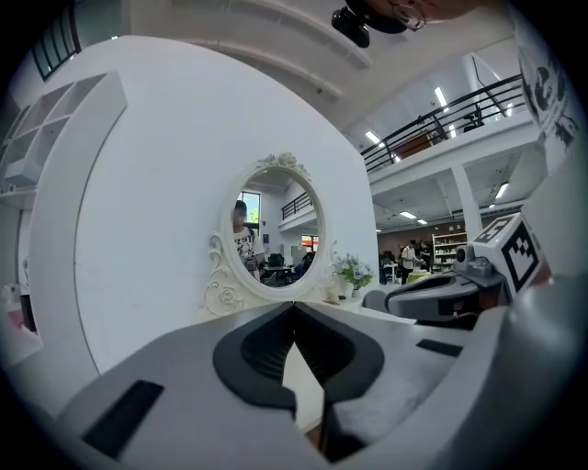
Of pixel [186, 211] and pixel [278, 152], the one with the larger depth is pixel [278, 152].
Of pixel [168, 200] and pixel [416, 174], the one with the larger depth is pixel [416, 174].
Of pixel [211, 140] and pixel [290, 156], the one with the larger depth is pixel [290, 156].
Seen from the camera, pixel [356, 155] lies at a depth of 1.12 m.
